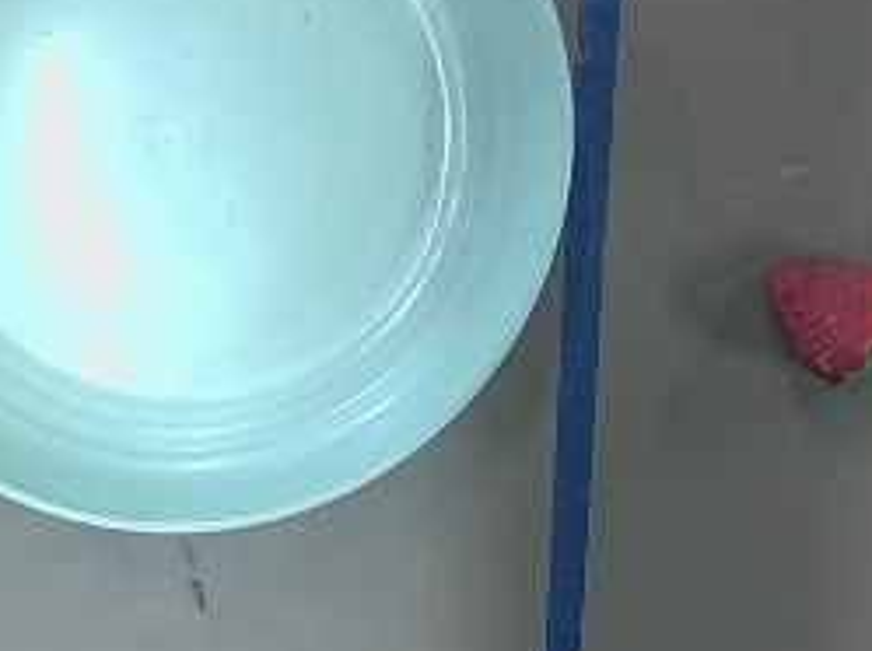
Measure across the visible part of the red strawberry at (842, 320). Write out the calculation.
Actual size ~ 3.0 cm
Endpoints: (842, 260), (842, 383)
Size in pixels = 383 - 260 = 123 px
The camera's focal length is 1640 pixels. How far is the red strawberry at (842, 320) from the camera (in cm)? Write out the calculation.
Distance = focal length * actual size / size in pixels = 1640 * 3.0 / 123 = 40.0 cm
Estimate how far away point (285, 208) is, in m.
0.419
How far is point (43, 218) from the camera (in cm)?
42.4
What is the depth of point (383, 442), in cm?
41.8
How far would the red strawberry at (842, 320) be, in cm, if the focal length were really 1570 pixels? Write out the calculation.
Distance = focal length * actual size / size in pixels = 1570 * 3.0 / 123 = 38.3 cm
